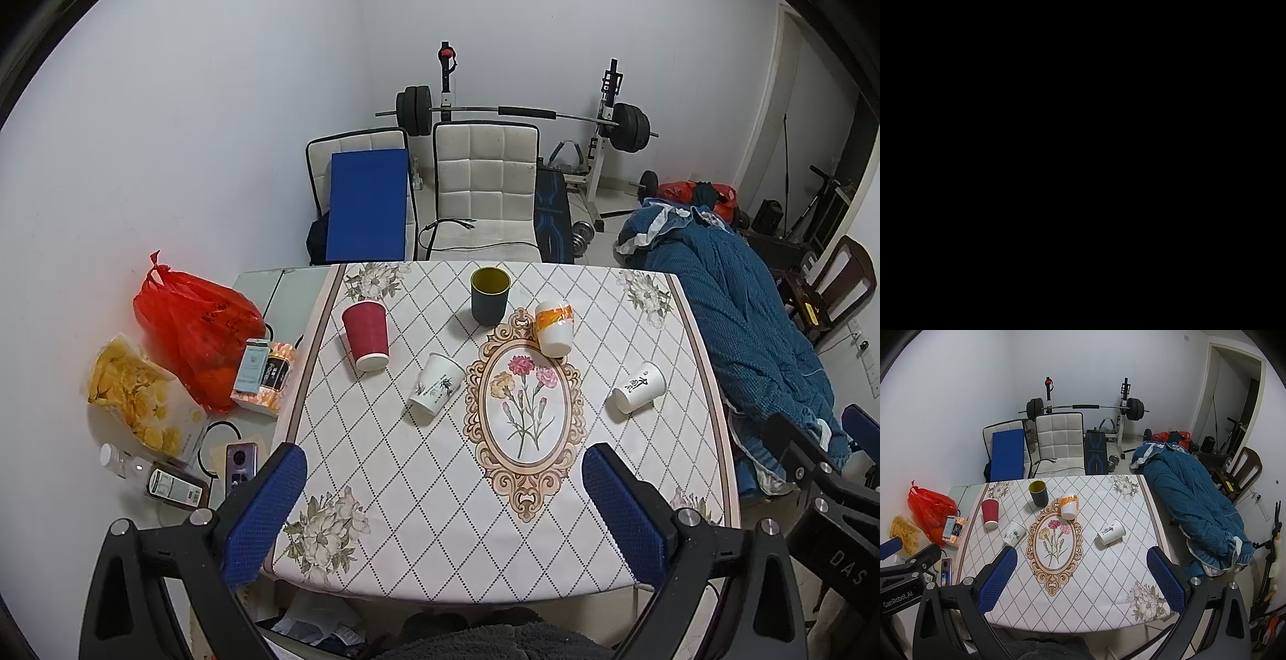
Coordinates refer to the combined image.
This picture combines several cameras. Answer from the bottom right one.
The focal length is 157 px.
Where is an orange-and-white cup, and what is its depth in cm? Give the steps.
Location: (1069, 505)
Edges: (1069, 494), (1069, 520)
Size in pixels = 520 - 494 = 26 px
Real size: about 10.5 cm
Depth = focal length * real size / size in pixels = 157 * 10.5 / 26 = 63.4 cm
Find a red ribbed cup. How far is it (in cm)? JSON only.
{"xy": [990, 513], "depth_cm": 58.3}
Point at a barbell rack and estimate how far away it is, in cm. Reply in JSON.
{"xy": [1086, 407], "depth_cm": 176.5}
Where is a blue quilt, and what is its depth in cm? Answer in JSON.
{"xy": [1192, 507], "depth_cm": 106.3}
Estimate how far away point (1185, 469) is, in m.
1.359
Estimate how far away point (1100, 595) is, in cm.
45.5
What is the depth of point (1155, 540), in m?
0.578
